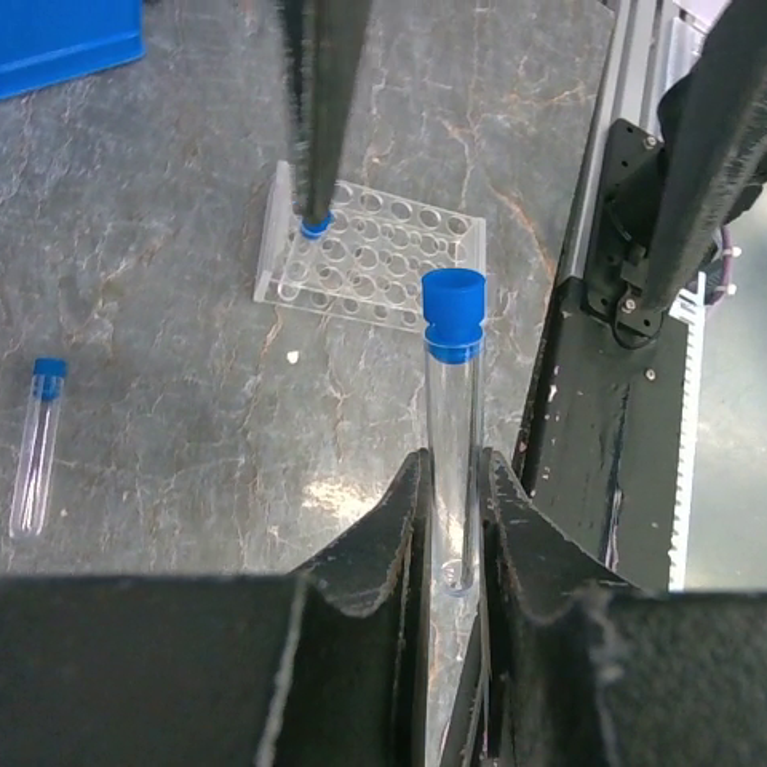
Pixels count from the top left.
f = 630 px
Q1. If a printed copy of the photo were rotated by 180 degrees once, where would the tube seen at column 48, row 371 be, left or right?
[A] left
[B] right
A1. [B]

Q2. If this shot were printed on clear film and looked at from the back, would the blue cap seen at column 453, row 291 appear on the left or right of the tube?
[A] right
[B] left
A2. [B]

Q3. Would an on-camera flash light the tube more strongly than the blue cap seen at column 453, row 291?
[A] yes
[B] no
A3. [B]

